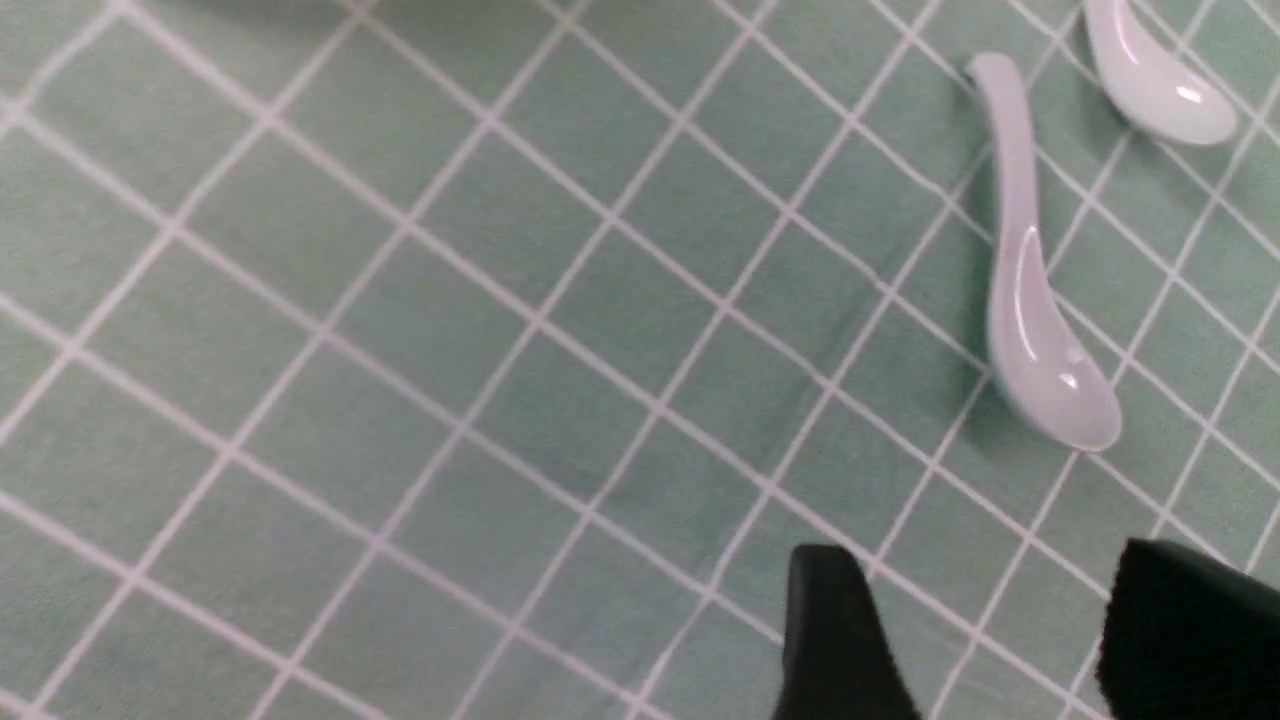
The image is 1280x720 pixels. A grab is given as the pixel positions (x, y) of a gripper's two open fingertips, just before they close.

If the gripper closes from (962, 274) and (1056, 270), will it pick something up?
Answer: Yes

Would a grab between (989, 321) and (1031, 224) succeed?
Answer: No

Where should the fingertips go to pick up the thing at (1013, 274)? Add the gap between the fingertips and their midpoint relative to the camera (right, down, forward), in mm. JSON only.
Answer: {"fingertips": [[959, 262], [1052, 243]], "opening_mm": 41, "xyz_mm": [125, -45, 327]}

